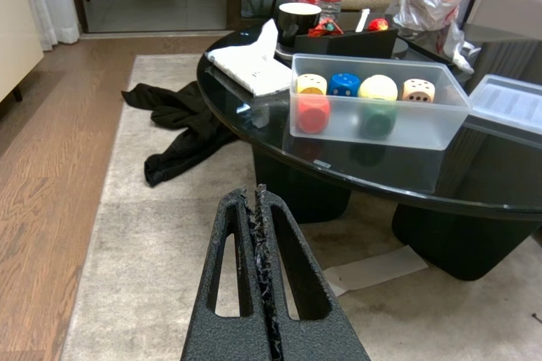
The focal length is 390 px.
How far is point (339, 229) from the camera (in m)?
1.050
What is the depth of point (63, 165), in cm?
128.1
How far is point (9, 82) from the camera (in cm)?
146.4
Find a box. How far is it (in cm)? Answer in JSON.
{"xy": [422, 123], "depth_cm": 56.6}
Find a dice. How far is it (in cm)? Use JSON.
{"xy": [417, 88], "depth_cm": 64.3}
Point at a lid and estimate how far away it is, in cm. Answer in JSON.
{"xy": [536, 114], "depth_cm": 68.0}
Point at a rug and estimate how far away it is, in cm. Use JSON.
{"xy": [470, 360], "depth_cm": 77.3}
